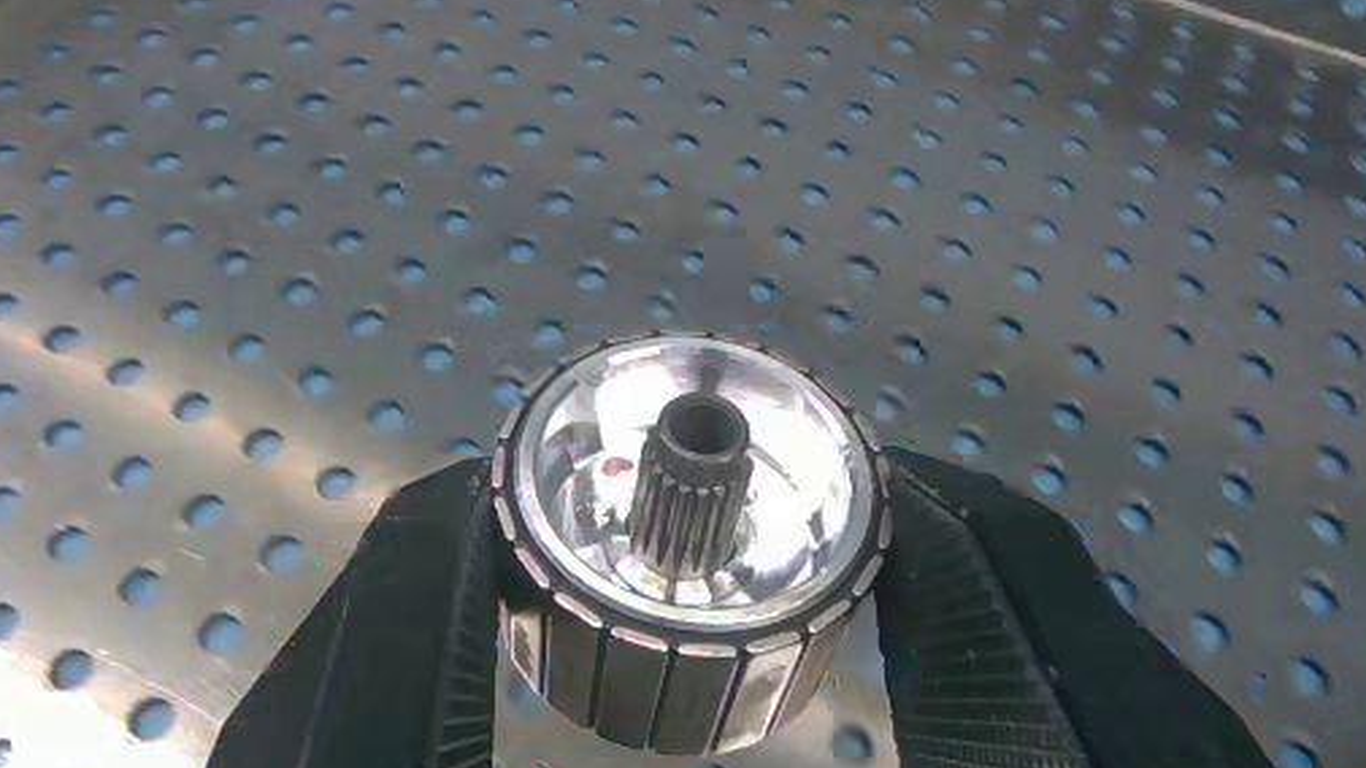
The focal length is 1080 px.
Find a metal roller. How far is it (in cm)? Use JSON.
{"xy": [685, 534], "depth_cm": 8.9}
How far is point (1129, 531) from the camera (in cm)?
19.8
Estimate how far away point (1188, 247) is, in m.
0.24
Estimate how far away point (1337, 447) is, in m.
0.21
